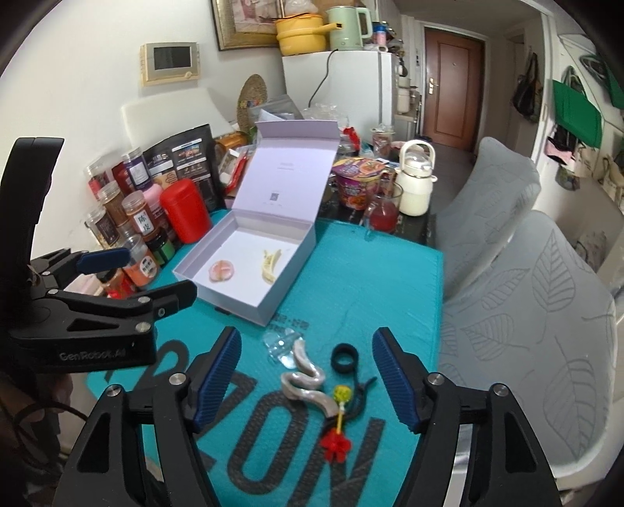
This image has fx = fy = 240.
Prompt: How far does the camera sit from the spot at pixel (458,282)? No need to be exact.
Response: About 25 in.

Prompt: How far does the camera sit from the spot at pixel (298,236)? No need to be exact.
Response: About 21 in.

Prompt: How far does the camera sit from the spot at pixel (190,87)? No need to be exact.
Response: About 23 in.

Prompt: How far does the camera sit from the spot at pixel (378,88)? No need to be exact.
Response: About 31 in.

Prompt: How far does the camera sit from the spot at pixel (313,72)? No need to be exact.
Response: About 33 in.

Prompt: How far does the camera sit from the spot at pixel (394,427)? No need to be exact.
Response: About 10 in.

